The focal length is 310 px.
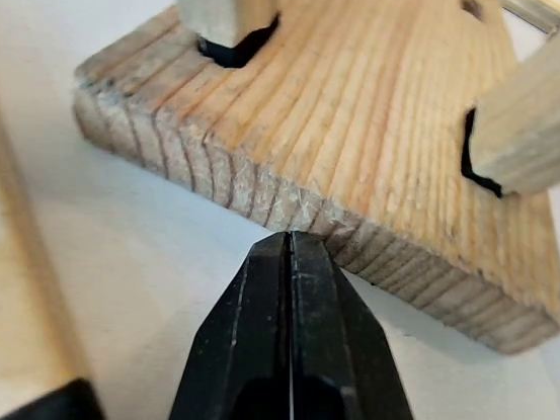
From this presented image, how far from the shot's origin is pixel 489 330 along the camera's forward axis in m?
0.097

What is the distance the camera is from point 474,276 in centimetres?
8.6

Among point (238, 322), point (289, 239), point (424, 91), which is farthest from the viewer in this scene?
point (424, 91)

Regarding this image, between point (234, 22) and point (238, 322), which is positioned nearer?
point (238, 322)

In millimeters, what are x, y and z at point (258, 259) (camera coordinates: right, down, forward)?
(-5, 12, 75)

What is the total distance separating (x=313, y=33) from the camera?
0.407 feet

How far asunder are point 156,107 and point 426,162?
8.2 centimetres

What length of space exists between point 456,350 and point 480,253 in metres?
0.036

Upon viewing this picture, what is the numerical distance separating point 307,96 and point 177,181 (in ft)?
0.163

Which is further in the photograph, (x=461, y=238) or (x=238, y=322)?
(x=461, y=238)

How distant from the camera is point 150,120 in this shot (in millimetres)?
85

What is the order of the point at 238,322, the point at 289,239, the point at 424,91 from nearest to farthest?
the point at 238,322, the point at 289,239, the point at 424,91

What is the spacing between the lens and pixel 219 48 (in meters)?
0.092

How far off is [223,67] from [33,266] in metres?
0.072

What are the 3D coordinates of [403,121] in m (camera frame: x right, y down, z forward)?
(0.042, -0.030, 0.107)

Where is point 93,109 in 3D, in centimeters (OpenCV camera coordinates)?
(-5.3, -2.8, 8.8)

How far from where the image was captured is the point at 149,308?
0.267 feet

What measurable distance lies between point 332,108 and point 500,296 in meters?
0.074

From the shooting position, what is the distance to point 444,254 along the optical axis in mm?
86

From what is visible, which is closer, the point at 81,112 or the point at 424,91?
the point at 81,112

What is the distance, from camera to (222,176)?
0.302 ft

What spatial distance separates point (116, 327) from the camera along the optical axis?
0.254ft
